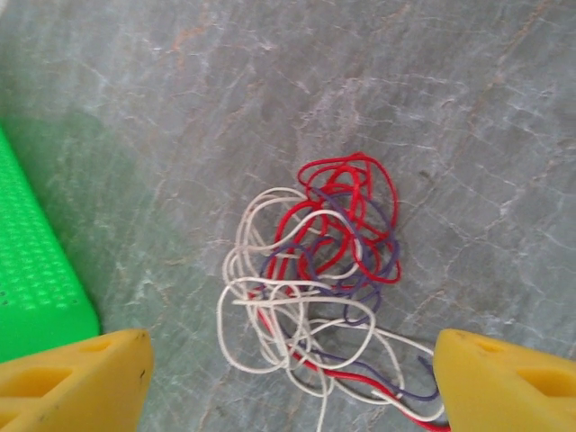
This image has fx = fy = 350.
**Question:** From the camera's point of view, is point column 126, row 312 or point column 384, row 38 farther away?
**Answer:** point column 126, row 312

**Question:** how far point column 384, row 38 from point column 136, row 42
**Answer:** 20 cm

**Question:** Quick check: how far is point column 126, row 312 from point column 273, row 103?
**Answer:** 19 cm

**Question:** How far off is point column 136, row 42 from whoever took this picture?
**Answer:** 28 cm

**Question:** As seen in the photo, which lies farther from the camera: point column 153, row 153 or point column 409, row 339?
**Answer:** point column 153, row 153

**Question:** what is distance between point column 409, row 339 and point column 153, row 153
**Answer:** 21 cm

